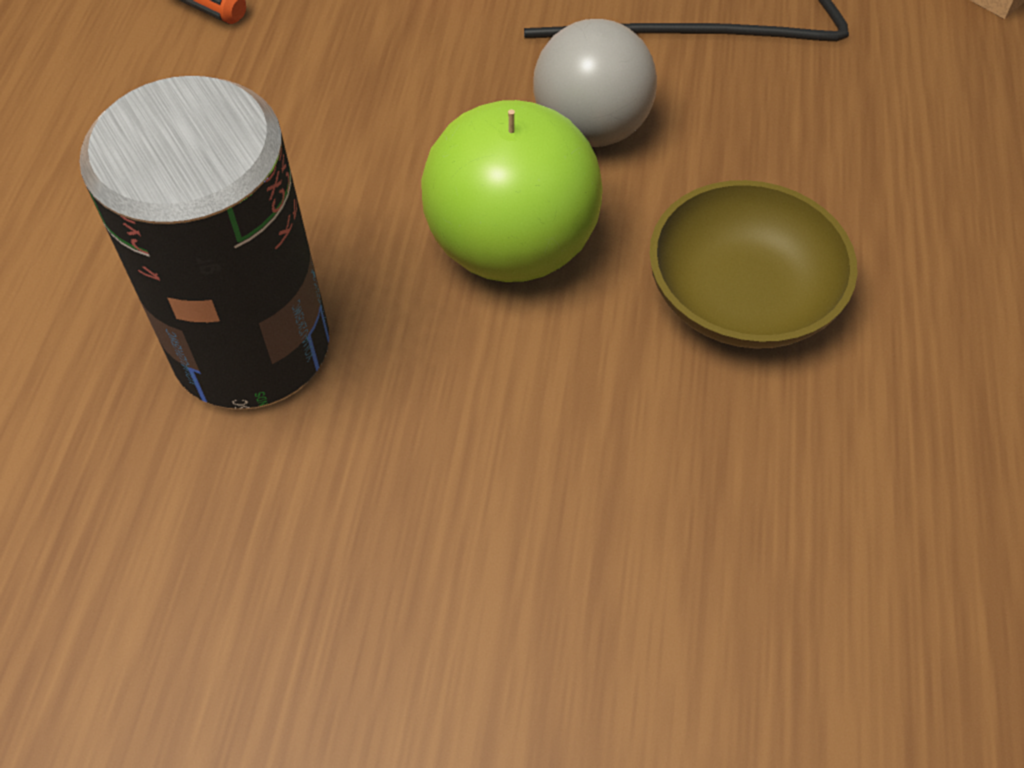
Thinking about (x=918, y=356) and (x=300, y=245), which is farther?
(x=918, y=356)

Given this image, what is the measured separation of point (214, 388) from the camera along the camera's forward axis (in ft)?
1.43

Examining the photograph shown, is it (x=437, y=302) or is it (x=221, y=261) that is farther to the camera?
(x=437, y=302)

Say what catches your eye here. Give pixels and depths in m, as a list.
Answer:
- can (211, 236): 0.363 m

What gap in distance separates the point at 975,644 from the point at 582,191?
22.3cm

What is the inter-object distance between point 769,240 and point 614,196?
0.241 ft

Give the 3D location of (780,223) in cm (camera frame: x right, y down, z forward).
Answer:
(11.8, -7.1, 49.2)

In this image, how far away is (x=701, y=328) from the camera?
449 mm

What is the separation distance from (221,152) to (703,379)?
0.695 feet

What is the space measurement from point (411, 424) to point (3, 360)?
6.88 inches

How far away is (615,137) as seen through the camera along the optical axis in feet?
1.67

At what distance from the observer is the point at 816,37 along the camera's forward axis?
568 millimetres

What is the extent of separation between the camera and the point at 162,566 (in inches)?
16.42

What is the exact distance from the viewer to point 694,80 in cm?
55.6

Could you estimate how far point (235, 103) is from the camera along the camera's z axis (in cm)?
37.6

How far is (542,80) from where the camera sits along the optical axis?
501 millimetres

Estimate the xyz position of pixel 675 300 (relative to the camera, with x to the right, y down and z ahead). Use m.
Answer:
(0.066, -0.034, 0.453)
